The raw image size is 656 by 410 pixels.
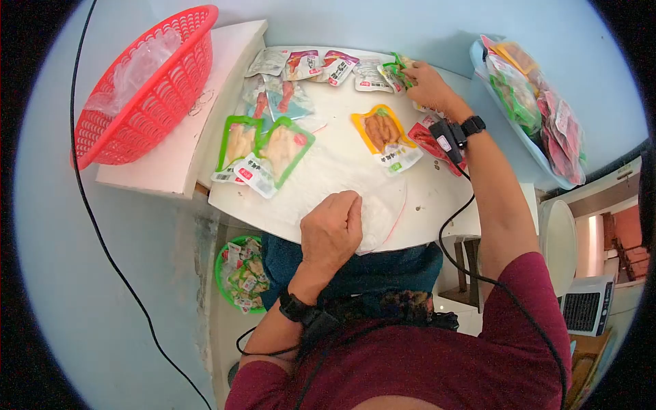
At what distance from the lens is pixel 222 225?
864mm

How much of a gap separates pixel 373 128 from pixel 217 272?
2.740 feet

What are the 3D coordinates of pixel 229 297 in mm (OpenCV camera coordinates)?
(-438, 406, 728)

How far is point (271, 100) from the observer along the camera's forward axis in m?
0.36

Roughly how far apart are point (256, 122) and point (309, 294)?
0.30 m

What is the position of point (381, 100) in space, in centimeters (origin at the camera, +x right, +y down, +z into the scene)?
(9.5, -20.3, 38.7)

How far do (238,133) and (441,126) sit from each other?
13.50 inches

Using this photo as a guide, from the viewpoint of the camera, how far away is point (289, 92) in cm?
36.3

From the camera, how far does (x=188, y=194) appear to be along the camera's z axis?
0.772 ft

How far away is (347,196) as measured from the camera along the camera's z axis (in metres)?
0.29

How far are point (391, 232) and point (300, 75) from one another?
0.36 meters

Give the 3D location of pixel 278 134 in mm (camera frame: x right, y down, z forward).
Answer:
(-97, -112, 343)

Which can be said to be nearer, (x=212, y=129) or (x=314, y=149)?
(x=212, y=129)

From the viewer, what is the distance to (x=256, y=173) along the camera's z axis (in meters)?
0.33

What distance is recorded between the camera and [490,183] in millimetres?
236

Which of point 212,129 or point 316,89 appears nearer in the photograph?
point 212,129

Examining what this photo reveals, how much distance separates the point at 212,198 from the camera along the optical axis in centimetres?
32.0

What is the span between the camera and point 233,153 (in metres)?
0.34

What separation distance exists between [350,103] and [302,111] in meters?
0.10

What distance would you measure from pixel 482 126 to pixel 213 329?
1.17 meters
